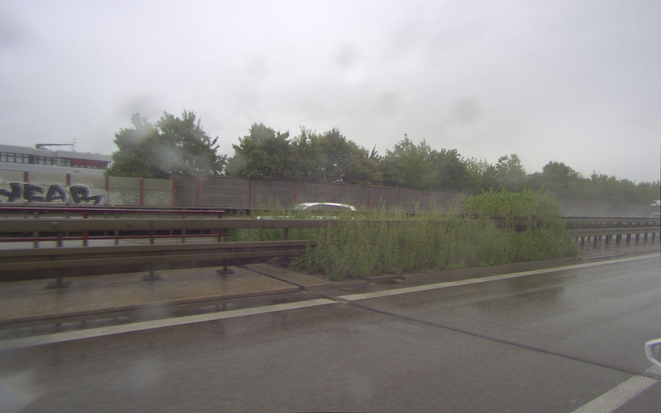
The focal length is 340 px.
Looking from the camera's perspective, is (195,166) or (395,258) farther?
(195,166)

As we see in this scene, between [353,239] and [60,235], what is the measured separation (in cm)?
554

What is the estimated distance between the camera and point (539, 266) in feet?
35.7

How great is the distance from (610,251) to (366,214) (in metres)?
10.4

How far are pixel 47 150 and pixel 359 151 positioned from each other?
8241cm

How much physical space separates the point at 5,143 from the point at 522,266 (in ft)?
329

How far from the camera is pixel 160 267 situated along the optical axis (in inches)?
265

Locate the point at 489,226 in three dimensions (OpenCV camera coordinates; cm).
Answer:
(481, 51, 1044)

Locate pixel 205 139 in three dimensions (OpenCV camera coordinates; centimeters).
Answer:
(-1024, -533, 2715)

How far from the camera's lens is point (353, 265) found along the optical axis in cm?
702

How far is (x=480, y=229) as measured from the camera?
1042 cm

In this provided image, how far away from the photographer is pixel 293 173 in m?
29.1

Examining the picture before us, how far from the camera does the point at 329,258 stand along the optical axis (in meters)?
6.97

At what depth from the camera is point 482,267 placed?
903 centimetres

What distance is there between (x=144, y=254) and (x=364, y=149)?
32664mm

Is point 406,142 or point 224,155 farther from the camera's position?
point 406,142

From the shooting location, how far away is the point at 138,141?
80.0ft

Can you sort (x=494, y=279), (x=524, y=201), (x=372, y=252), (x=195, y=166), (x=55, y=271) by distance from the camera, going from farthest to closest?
(x=195, y=166)
(x=524, y=201)
(x=494, y=279)
(x=372, y=252)
(x=55, y=271)

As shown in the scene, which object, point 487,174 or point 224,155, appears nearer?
point 224,155

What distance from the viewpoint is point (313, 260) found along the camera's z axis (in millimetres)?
7097

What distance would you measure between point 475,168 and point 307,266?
42.1m

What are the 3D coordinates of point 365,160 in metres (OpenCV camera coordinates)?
(3.53, -5.05, 36.66)

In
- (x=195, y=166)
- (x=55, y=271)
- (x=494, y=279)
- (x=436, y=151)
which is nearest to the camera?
(x=55, y=271)
